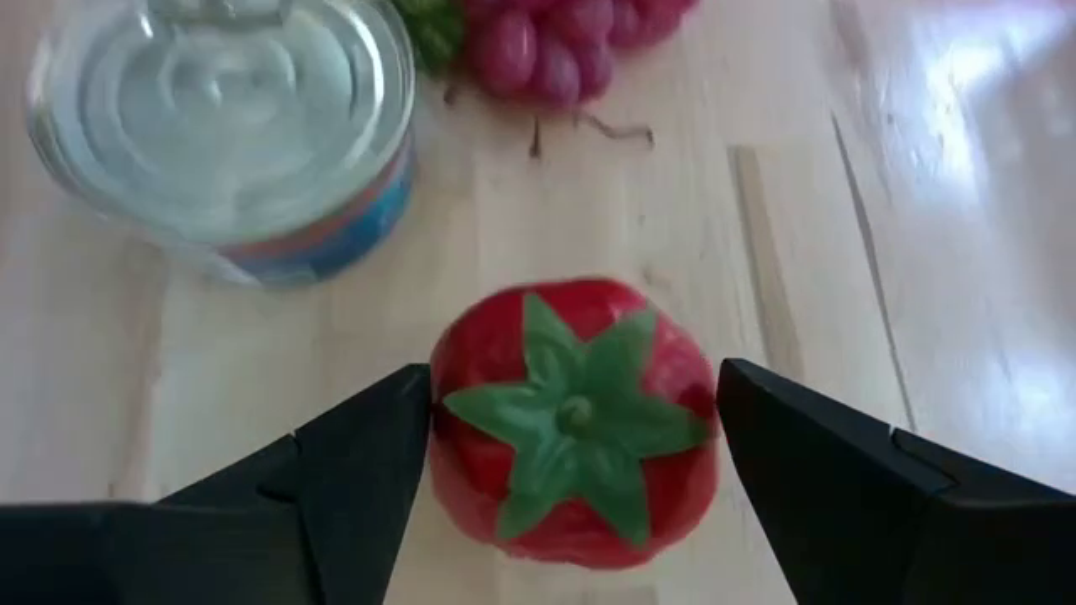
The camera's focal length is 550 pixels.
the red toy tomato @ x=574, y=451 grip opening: 0.053 m
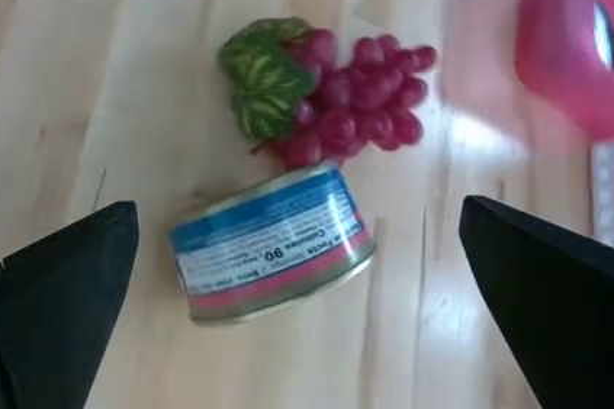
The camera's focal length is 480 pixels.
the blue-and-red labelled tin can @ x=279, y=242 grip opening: 0.041 m
